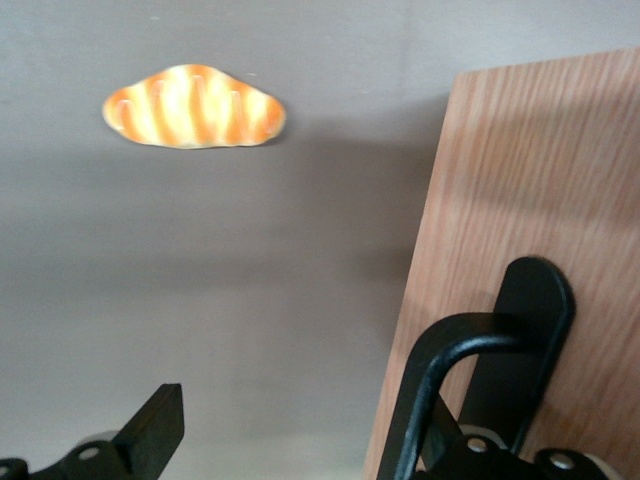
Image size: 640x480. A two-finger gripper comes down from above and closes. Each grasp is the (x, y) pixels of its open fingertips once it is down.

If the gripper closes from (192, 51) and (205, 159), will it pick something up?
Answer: Yes

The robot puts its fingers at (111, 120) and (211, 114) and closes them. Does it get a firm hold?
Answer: No

